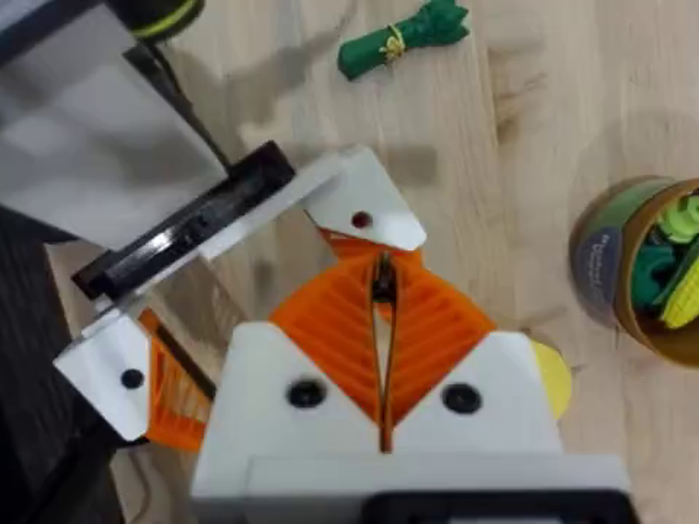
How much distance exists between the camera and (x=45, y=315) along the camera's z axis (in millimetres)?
1226

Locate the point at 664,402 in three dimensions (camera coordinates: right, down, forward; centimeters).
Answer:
(29.4, 13.1, 48.8)

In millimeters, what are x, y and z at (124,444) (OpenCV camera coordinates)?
(-171, 139, 415)

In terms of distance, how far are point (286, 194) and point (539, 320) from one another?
31.3 centimetres

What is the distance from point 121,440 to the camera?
15.86 inches

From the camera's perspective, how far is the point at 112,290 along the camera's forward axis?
23.9cm

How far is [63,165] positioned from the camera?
0.165 metres

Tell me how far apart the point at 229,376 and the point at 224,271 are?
0.949ft

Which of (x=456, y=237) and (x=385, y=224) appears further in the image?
(x=456, y=237)

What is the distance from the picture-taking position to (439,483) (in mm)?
104

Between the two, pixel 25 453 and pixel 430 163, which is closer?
pixel 430 163

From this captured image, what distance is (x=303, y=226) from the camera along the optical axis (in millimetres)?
426

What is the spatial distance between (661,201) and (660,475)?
11.82 inches

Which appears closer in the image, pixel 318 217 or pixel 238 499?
pixel 238 499

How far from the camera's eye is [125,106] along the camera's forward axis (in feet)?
0.542

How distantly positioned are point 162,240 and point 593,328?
385mm

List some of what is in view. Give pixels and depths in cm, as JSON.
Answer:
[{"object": "bucket", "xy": [610, 262], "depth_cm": 37.3}, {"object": "green vegetable", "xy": [404, 34], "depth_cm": 38.6}]

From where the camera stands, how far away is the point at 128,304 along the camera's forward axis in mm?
253
